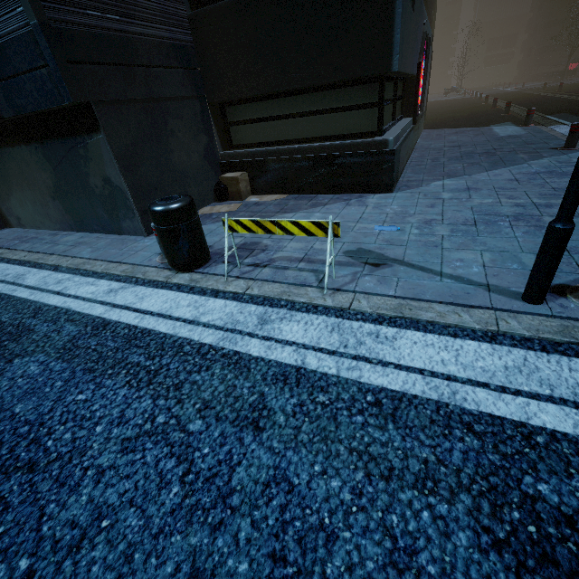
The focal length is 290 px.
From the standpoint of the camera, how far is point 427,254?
356cm

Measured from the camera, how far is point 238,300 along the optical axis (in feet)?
11.0

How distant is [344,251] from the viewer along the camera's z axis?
12.8ft

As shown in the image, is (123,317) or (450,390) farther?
(123,317)

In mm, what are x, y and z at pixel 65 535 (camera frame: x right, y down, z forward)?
(-1215, 1332, 1570)

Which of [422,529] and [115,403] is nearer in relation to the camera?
[422,529]

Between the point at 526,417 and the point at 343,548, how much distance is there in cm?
135

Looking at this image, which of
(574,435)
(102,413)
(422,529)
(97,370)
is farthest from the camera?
(97,370)

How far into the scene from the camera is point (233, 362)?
2.50 metres

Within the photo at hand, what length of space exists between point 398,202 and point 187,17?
18.0ft

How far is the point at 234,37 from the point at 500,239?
19.4 feet

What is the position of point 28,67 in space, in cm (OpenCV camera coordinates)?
(-374, -318, 415)

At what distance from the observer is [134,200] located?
5148 millimetres

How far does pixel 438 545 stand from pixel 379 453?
1.50 feet

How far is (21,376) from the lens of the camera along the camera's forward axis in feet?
8.82

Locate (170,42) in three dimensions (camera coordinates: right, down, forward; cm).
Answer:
(-222, -461, 541)

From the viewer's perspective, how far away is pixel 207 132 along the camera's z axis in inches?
259

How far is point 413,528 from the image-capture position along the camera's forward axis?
1408 mm

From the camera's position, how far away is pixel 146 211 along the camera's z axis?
5.39 meters

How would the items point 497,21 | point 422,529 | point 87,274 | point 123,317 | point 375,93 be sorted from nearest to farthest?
point 422,529 < point 123,317 < point 87,274 < point 375,93 < point 497,21

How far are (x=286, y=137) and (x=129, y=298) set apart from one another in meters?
5.08

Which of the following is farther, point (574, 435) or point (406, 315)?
point (406, 315)

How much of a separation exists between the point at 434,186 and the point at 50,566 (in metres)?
6.98
